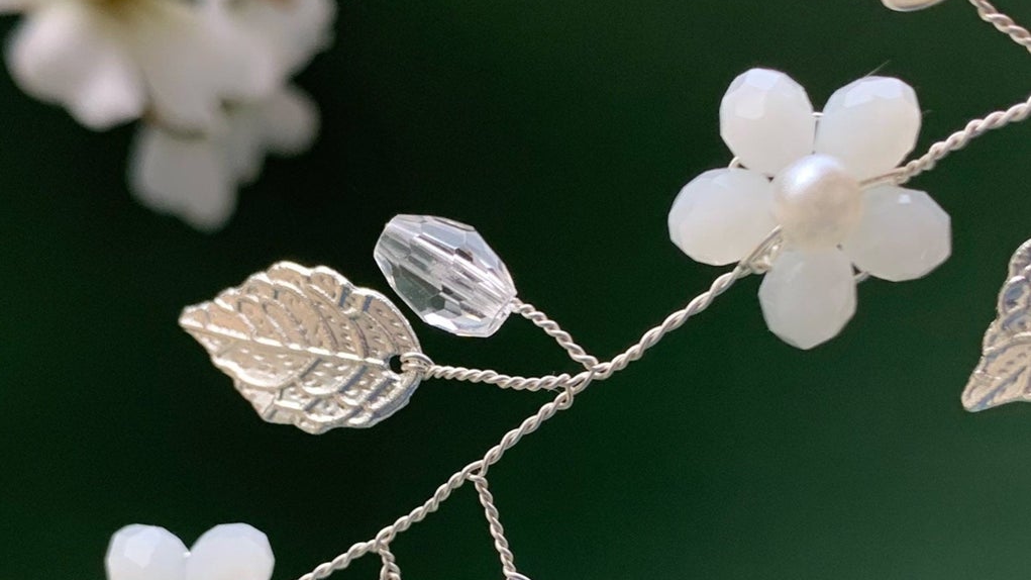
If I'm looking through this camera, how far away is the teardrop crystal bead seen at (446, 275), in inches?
4.0 inches
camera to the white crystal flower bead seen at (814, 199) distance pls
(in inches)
3.7 inches
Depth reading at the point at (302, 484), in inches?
4.6 inches
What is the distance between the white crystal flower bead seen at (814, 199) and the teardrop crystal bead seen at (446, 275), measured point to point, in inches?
0.7 inches
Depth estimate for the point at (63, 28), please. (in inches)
3.7 inches
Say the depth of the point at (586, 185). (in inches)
4.4 inches
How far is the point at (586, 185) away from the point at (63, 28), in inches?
1.3 inches
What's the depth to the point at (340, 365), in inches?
4.0 inches
